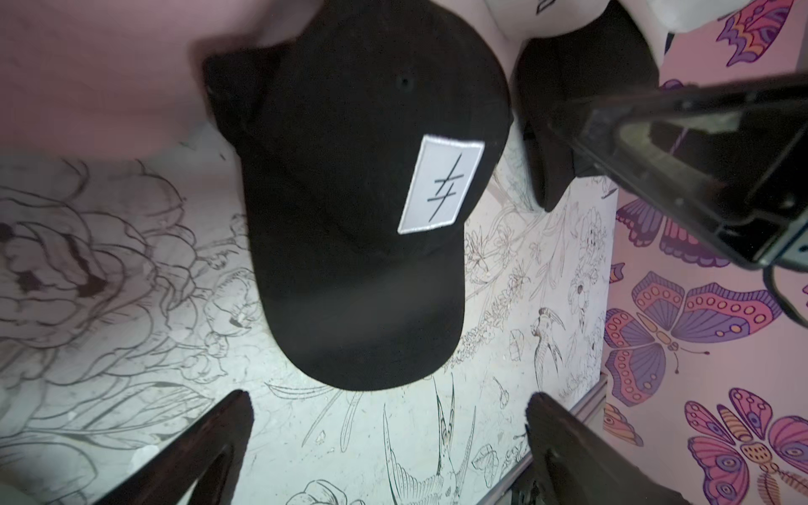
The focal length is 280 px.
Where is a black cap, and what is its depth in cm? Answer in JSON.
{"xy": [363, 118], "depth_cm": 11.3}
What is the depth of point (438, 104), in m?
0.121
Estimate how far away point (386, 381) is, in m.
0.206
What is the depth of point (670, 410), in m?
0.528
